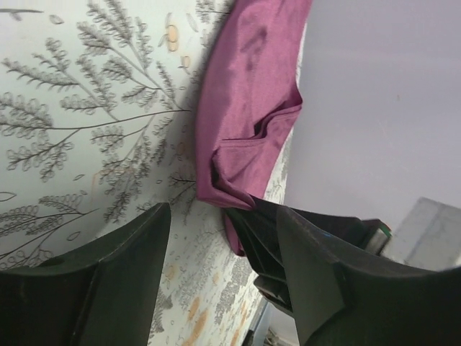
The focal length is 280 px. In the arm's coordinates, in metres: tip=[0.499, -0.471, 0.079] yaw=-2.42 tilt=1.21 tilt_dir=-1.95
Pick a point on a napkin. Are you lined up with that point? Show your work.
Napkin: at (248, 108)
Going straight down, the gripper lands at: (222, 209)
Gap right in the image ≈ 0.145 m
Gap up in the image ≈ 0.021 m
Image right, in the arm's axes = (cos(yaw), sin(yaw)) = (cos(-2.42), sin(-2.42)) = (-0.751, -0.661)
Image up, in the arm's axes = (-sin(yaw), cos(yaw)) = (0.661, -0.751)
Move = gap right × image right + gap up × image up = 0.145 × (-0.751, -0.661) + 0.021 × (0.661, -0.751) = (-0.095, -0.112) m
New position = tip + move = (0.499, -0.471) + (-0.095, -0.112) = (0.404, -0.583) m
Distance to move = √((-0.095)² + (-0.112)²) = 0.147 m
Lined up (within 0.02 m)? 0.147 ≥ 0.02, so no
